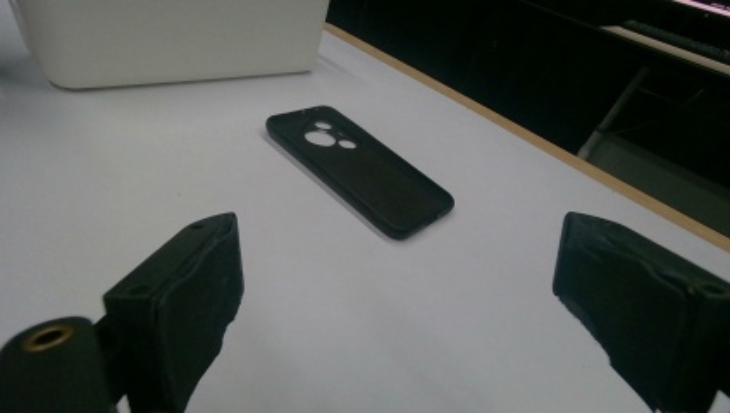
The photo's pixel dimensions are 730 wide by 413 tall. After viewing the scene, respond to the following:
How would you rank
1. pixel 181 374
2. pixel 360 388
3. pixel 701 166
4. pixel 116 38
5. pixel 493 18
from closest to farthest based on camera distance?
pixel 181 374, pixel 360 388, pixel 116 38, pixel 493 18, pixel 701 166

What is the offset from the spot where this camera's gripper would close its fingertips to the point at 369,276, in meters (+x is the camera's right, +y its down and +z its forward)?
(-0.005, 0.034, 0.119)

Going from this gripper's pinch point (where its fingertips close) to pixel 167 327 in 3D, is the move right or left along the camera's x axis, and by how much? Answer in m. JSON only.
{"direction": "left", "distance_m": 0.041}

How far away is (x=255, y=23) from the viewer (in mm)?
365

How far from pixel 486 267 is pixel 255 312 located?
16.1 cm

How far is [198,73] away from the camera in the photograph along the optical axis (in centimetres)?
36.1

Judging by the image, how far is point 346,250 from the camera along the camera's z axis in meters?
0.24

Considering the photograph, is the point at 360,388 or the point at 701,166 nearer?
the point at 360,388

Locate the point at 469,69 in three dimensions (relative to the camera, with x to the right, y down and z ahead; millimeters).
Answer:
(434, -566, 1526)

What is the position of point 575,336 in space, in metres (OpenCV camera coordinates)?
(0.135, 0.082, 0.236)

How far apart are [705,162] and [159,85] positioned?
2.02 metres

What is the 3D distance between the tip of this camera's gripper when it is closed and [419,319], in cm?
12.1

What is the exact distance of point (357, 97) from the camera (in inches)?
17.31

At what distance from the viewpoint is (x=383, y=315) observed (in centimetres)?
21.2

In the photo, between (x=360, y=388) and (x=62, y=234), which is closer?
(x=360, y=388)

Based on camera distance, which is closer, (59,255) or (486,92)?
(59,255)

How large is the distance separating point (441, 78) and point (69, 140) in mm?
1546

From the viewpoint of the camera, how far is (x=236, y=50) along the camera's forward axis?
37.2cm

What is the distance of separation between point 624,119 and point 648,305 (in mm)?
1796

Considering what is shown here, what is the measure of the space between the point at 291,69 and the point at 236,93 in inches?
3.41

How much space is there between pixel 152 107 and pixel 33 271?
17.9 cm

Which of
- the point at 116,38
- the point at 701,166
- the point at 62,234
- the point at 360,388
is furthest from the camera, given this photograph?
the point at 701,166

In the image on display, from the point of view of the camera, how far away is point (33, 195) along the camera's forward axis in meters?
0.21

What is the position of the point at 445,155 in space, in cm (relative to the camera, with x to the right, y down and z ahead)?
(8.3, -5.3, 38.0)

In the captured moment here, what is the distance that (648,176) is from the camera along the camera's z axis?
147.2 cm

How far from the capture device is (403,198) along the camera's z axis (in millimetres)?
298

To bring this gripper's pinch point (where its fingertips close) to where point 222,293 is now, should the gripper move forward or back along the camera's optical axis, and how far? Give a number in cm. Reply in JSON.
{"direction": "back", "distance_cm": 3.0}
